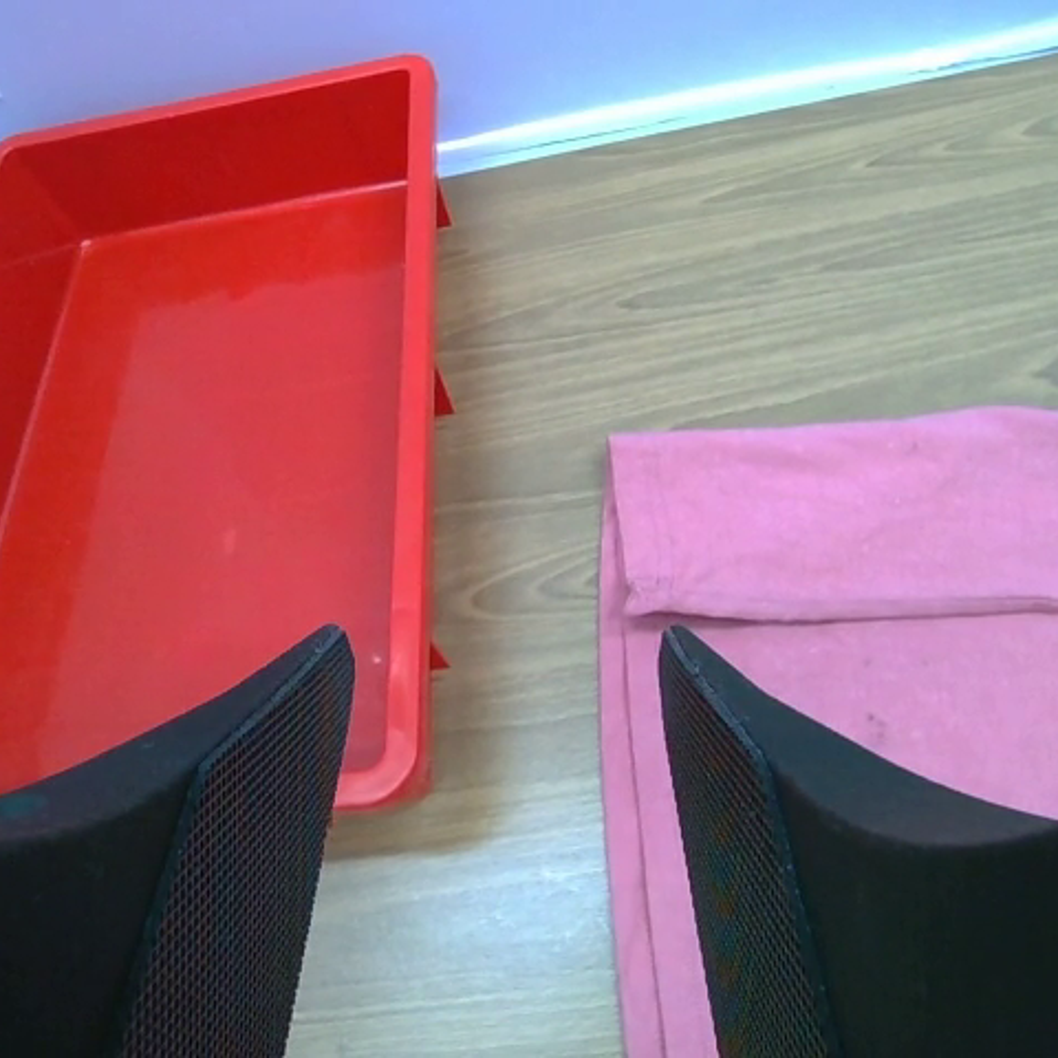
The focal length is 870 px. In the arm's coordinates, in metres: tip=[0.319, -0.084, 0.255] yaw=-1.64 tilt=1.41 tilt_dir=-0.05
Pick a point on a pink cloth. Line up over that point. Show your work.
Pink cloth: pixel (988, 594)
Spot straight below the gripper: (616, 874)
Gap right in the picture ~ 0.169 m
Gap up in the picture ~ 0.108 m
Picture right, in the arm's axes = (cos(yaw), sin(yaw)) = (cos(-1.64), sin(-1.64)) = (-0.069, -0.998)
Picture up, in the arm's axes = (-sin(yaw), cos(yaw)) = (0.998, -0.069)
Move = gap right * picture right + gap up * picture up = 0.169 * (-0.069, -0.998) + 0.108 * (0.998, -0.069) = (0.096, -0.176) m
Goal = tip + move = (0.319, -0.084) + (0.096, -0.176) = (0.415, -0.260) m
Distance to move = sqrt(0.096**2 + (-0.176)**2) = 0.200 m
Lined up before moving (within 0.02 m)? 0.200 >= 0.02, so no
